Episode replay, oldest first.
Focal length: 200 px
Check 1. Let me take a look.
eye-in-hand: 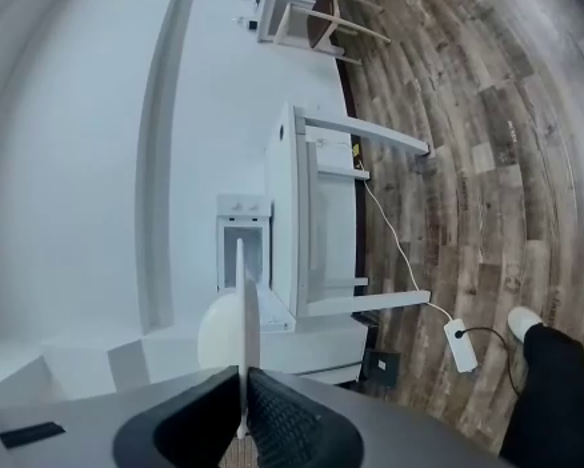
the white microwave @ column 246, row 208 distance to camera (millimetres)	882
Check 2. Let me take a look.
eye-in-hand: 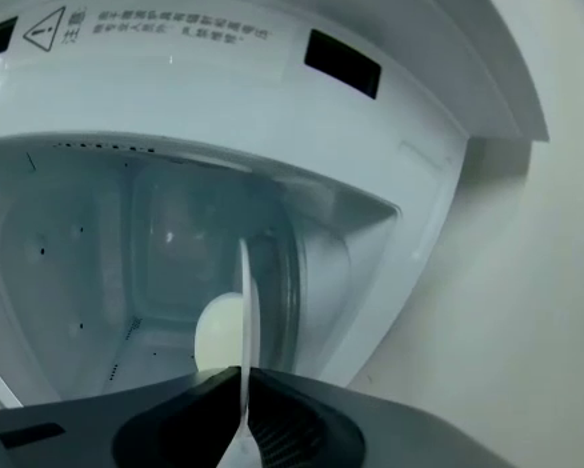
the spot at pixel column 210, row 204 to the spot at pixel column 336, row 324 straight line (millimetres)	250
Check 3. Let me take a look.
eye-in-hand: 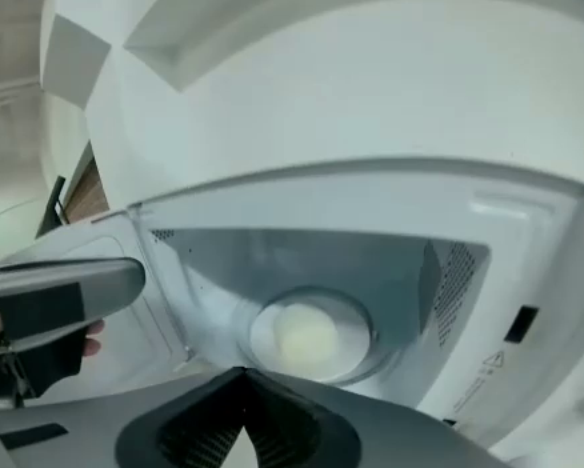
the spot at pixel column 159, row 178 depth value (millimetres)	492
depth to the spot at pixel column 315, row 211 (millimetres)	105
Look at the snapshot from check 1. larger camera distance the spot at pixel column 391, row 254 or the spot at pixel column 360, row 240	spot at pixel column 360, row 240
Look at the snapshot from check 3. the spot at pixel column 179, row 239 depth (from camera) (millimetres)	235
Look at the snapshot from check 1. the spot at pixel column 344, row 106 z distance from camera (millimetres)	1548
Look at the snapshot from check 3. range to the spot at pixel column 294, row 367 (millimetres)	213
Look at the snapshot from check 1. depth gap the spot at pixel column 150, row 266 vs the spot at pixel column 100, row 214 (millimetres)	209
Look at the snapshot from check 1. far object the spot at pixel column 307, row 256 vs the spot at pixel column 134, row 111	spot at pixel column 134, row 111
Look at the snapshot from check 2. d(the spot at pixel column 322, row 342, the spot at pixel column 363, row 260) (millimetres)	56
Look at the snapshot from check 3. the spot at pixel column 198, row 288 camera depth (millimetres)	278
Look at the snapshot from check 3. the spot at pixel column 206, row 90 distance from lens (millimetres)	478
